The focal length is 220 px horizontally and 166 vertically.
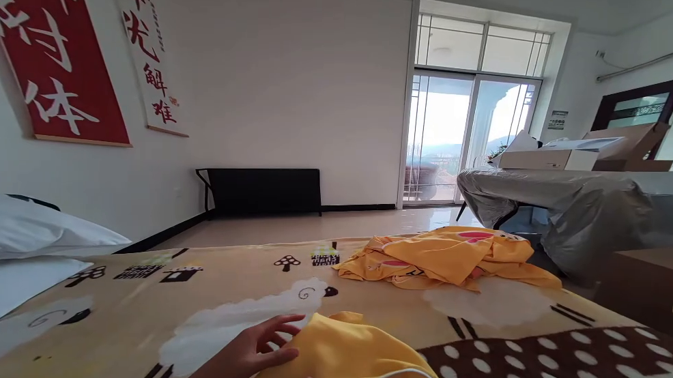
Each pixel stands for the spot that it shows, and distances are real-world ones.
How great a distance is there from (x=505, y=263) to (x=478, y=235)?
133 millimetres

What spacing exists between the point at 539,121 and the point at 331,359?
3.944 m

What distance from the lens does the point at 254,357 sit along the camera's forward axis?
0.808ft

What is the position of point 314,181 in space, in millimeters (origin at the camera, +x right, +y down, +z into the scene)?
(-229, -92, 2416)

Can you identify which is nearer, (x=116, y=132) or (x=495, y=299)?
(x=495, y=299)

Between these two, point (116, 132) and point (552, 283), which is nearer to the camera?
point (552, 283)

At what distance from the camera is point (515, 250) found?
24.34 inches

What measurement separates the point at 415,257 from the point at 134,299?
2.531 ft

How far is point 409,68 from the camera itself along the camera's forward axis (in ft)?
7.573

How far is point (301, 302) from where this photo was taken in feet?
1.750

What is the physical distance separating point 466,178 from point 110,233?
190.7cm

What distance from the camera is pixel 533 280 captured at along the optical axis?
53.6 cm

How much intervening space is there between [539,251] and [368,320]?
73.86 inches

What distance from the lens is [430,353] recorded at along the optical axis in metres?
0.339

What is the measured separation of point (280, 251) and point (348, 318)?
522 millimetres

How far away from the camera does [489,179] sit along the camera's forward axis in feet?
4.300

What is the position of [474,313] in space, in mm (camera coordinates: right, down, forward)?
(317, 381, 437)

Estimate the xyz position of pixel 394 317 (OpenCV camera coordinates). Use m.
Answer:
(0.129, 0.384, 0.445)

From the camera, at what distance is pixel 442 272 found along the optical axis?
551 millimetres

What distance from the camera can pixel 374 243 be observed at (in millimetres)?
764
